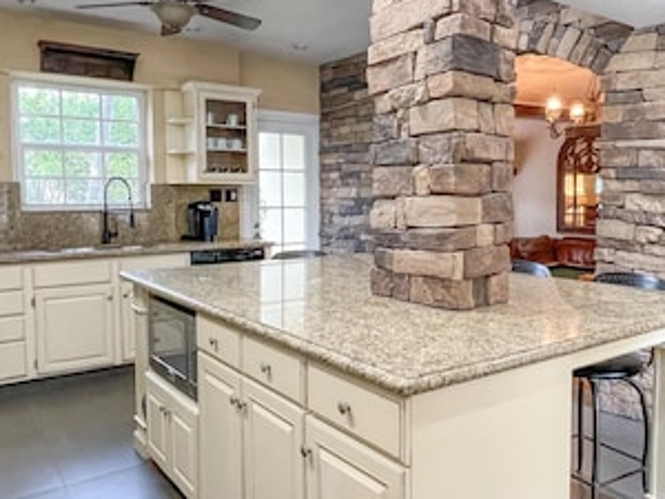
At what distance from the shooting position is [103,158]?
4.58m

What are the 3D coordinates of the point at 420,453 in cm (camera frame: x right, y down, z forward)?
(19, 44, 125)

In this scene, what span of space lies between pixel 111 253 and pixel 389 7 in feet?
9.42

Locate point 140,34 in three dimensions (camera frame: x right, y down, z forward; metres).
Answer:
(-1.50, -1.70, 4.59)

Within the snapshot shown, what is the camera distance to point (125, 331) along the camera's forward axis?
4230mm

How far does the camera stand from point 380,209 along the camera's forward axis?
212cm

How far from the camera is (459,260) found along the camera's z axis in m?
1.82

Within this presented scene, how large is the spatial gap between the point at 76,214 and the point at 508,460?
399 centimetres

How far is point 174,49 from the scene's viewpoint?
187 inches

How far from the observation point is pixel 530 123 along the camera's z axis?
8.30 meters

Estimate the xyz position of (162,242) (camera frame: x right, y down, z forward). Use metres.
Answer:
(-1.38, -0.06, 4.81)

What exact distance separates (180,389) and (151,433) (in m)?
0.52

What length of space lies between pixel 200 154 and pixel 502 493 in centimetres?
386

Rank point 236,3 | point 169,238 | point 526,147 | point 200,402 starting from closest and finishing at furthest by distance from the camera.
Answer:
point 200,402 < point 236,3 < point 169,238 < point 526,147

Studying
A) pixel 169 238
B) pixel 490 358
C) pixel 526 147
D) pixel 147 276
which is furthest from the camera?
pixel 526 147

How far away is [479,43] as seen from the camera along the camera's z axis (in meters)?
1.84

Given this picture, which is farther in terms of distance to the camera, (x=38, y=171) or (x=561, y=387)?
(x=38, y=171)

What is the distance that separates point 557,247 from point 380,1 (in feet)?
20.5

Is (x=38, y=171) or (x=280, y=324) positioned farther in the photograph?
(x=38, y=171)

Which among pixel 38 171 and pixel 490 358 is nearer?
pixel 490 358

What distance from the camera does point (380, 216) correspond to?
2.12 metres

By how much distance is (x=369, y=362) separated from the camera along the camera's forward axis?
1301 mm

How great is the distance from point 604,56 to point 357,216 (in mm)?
2498
